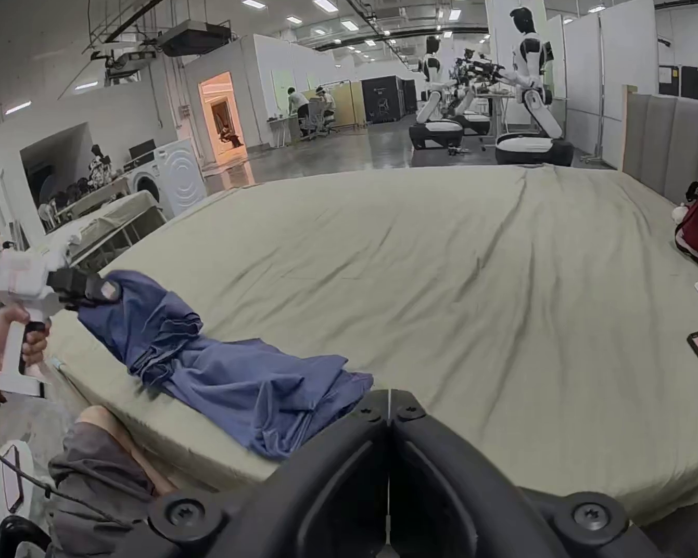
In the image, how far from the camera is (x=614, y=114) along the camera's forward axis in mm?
1773

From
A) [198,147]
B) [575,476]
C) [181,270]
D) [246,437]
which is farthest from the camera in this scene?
[198,147]

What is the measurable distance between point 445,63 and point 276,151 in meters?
4.059

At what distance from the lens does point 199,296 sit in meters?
0.560

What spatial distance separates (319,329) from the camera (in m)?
0.418

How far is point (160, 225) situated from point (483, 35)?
8.368 metres

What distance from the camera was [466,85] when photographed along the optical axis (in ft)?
12.542

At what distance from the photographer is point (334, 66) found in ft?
22.322

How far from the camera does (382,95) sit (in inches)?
276.87

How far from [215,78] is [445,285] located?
28.002 feet

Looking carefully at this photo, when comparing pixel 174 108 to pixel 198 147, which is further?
pixel 198 147

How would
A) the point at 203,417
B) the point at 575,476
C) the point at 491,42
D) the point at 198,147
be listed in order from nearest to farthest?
the point at 575,476, the point at 203,417, the point at 491,42, the point at 198,147

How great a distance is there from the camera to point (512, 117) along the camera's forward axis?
3892mm

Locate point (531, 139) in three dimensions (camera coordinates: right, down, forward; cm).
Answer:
(152.3, -119.9, 199.1)

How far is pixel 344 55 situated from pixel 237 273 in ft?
27.974

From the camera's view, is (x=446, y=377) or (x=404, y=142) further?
(x=404, y=142)

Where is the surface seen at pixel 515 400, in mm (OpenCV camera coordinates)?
(170, 130, 259)

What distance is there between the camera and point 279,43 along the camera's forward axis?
6039 millimetres

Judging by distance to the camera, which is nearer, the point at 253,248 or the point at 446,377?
the point at 446,377

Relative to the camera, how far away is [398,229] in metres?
0.646

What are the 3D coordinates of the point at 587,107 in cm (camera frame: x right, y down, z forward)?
(270.0, -201.6, 224.2)

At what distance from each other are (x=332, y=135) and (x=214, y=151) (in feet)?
10.745

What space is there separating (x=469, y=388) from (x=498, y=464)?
0.304ft
